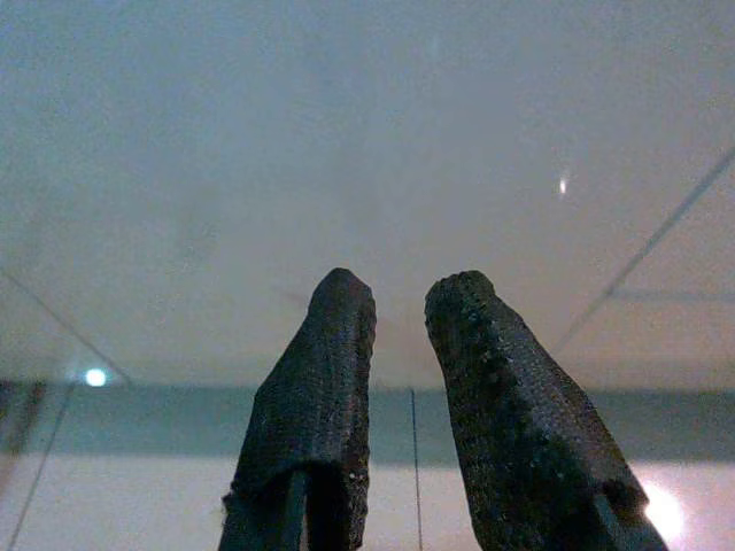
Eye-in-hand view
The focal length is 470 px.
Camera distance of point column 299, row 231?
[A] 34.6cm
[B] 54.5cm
A
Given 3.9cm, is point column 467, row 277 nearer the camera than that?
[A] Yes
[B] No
B
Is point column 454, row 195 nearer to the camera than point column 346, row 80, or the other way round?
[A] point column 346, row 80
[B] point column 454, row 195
A
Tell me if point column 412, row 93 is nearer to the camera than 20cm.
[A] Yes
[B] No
B
